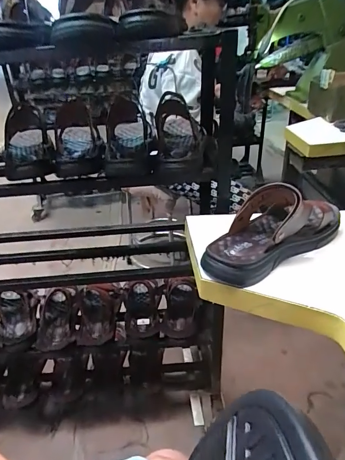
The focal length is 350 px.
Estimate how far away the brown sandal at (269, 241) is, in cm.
52.9
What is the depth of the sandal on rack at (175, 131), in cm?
73.1
